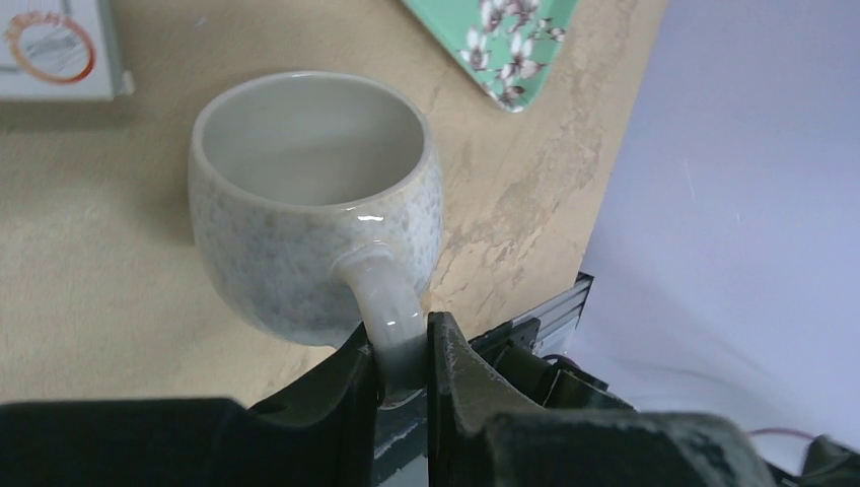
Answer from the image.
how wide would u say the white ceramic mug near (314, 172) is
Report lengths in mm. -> Close to 82 mm.
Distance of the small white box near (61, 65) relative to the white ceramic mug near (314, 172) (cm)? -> About 10.8 cm, straight-line.
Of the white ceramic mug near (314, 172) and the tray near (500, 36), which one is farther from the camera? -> The tray is the farther one.
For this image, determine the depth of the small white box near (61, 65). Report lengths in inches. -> Estimated at 4.6 in.
